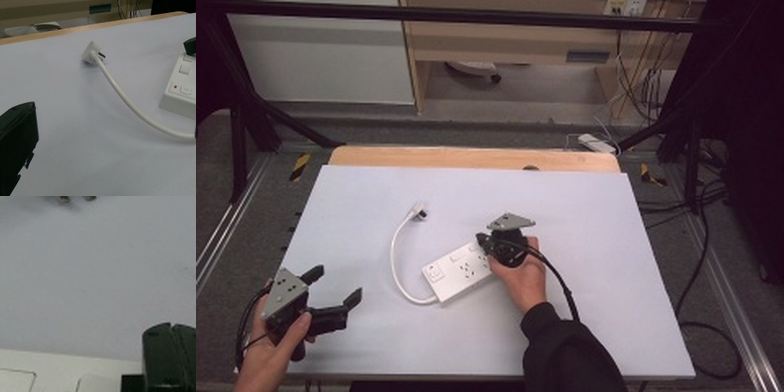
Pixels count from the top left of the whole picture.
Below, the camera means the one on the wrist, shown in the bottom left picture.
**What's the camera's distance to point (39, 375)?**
11.7 centimeters

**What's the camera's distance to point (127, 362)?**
11.1 centimeters

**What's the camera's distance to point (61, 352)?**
15.3 centimeters

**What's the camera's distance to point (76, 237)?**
20.7 centimeters

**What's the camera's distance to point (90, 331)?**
15.9 centimeters

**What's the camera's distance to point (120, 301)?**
16.9 centimeters

